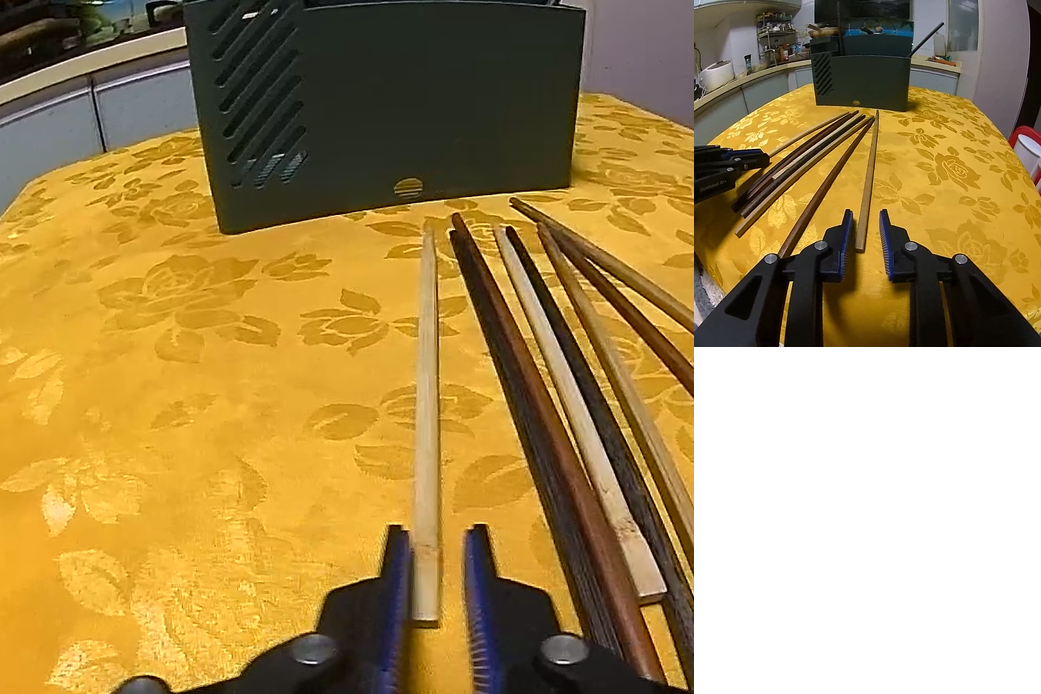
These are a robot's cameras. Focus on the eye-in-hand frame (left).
1. Distance of the dark green holder at x=394, y=113 from the lens, in cm? Tell me briefly.
Estimated at 27 cm.
2. Can you tell me which is farther away, the spot at x=167, y=374 or the spot at x=616, y=544? Answer in a sentence.
The spot at x=167, y=374, it's more distant.
3. Which is closer to where the photo was taken from, the spot at x=28, y=84 or the pale chopstick at x=427, y=390? Tell me briefly.
The pale chopstick at x=427, y=390, it seems.
4. How far apart are the pale chopstick at x=427, y=390 and the spot at x=110, y=146 in real space, point to point, in cm? Tell me briefly.
About 93 cm.
5. In three-dimensional space, how far apart are the yellow tablecloth at x=119, y=399 and the dark green holder at x=394, y=113, in cm? Answer in a sentence.
The distance is about 19 cm.
6. Looking at this photo, what's the depth of the spot at x=445, y=215, in cm? Answer in a sentence.
Its depth is about 28 cm.
7. Quick one: depth of the yellow tablecloth at x=119, y=399, in cm? Tell me briefly.
Close to 19 cm.
